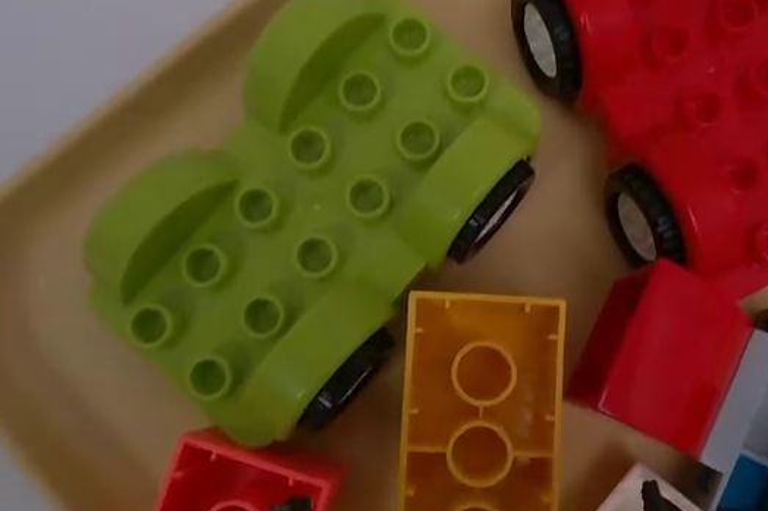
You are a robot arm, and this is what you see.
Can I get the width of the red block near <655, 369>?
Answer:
0.030 m
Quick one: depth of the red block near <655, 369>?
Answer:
0.114 m
